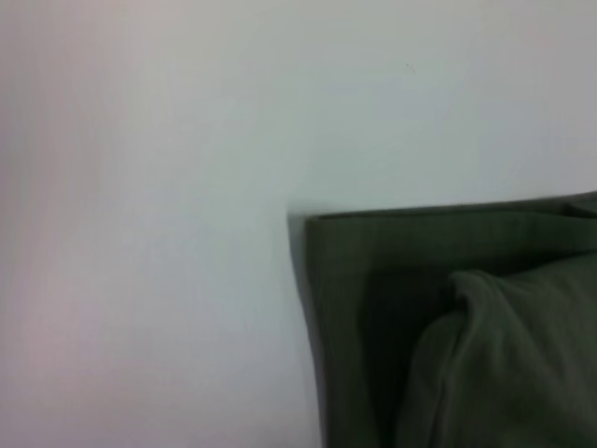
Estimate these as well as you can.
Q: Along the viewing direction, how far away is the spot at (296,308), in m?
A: about 0.187 m
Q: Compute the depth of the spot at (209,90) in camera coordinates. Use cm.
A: about 17.8 cm
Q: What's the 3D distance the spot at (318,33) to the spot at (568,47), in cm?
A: about 13.9 cm
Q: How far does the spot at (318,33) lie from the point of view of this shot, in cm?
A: about 20.1 cm
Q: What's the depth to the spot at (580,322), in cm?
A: about 20.2 cm
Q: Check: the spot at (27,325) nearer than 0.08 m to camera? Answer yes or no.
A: no
